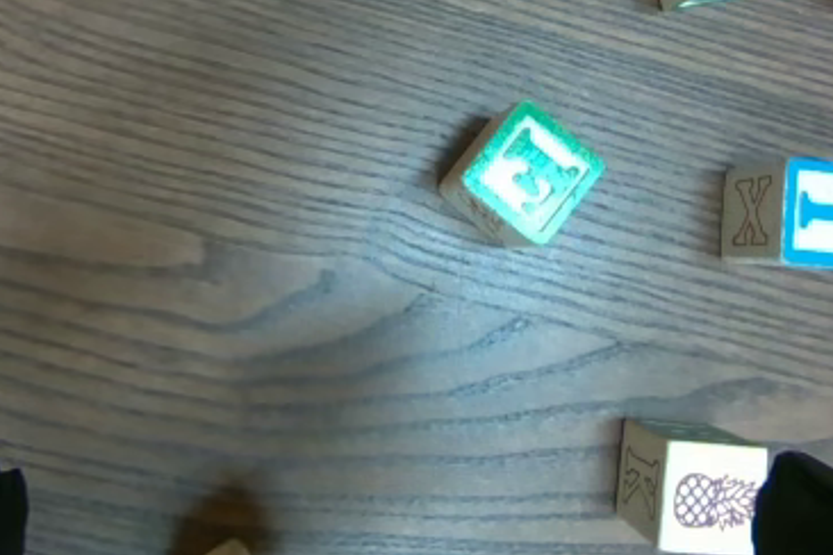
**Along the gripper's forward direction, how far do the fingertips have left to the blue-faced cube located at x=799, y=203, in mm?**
approximately 121 mm

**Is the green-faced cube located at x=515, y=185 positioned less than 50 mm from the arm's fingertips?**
no

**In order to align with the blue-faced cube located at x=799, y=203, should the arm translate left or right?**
right

